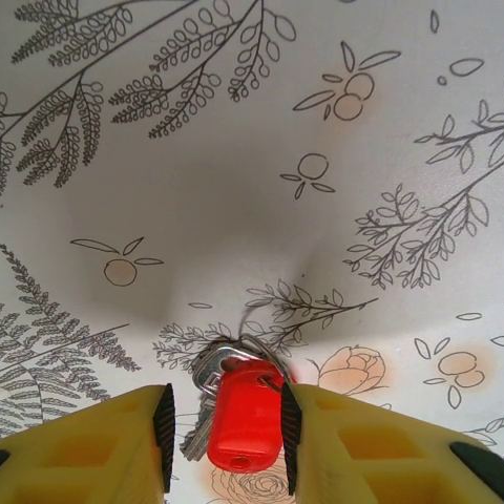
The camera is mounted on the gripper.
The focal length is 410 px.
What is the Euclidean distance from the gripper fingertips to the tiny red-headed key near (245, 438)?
1.3in.
